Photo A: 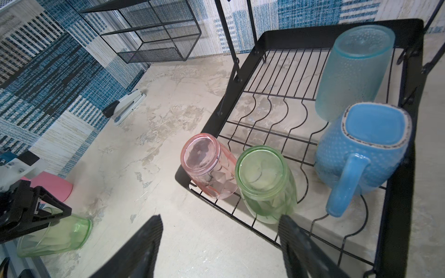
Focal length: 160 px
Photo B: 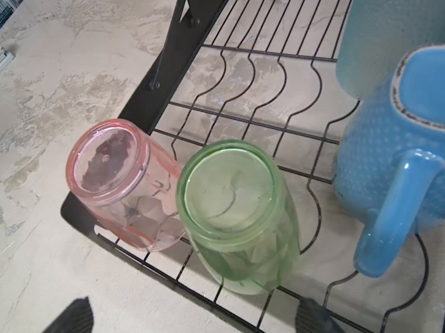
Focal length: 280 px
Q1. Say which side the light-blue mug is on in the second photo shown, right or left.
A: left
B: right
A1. B

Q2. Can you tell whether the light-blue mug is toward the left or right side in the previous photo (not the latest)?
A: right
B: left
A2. A

